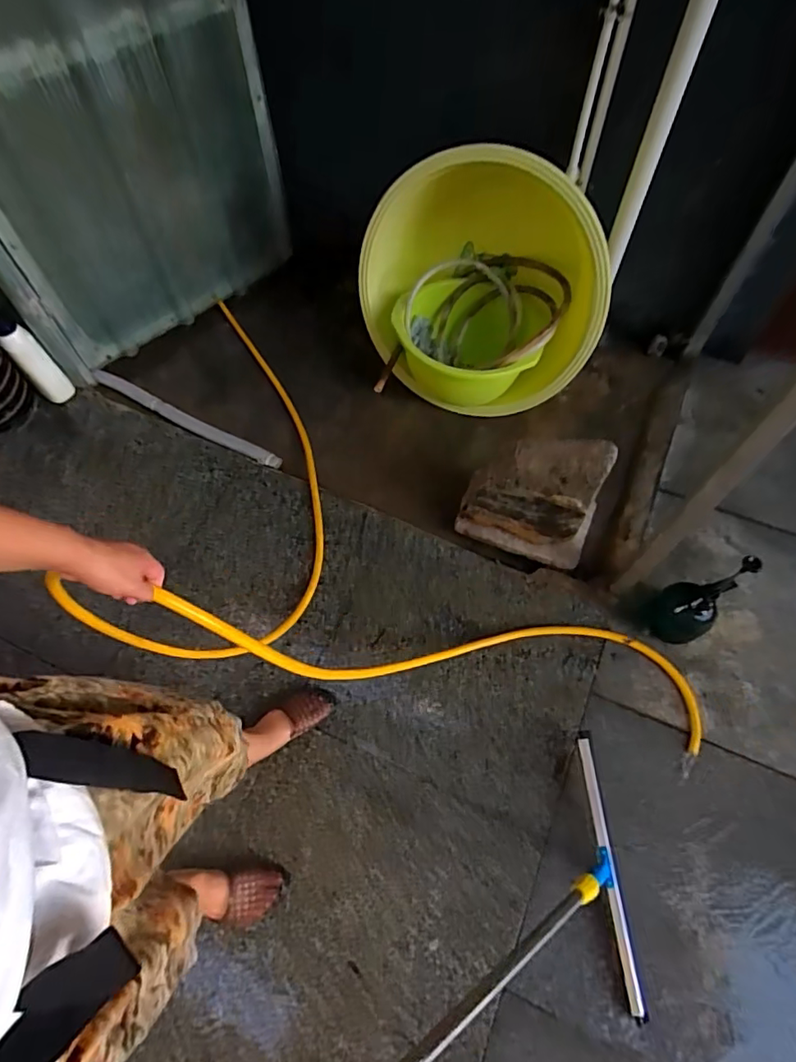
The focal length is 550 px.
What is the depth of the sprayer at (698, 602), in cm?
121.1
